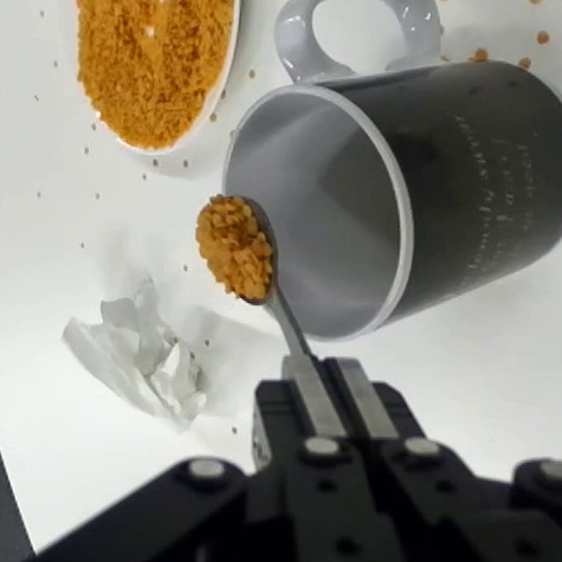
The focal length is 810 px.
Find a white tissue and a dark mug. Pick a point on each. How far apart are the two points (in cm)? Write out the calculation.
White tissue: at (131, 353), depth ~ 55.4 cm
Dark mug: at (409, 167), depth ~ 24.1 cm
Gap in the image plane ~ 11.9 cm
Depth gap = 55.4 - 24.1 = 31.3 cm
Total distance = sqrt(gap in the image plane**2 + depth gap**2) = sqrt(11.9**2 + 31.3**2) = 33.5 cm
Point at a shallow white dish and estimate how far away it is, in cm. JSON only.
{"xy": [68, 19], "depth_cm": 55.9}
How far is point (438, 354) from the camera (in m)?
0.370
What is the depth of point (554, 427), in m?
0.329
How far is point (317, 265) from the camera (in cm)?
31.9
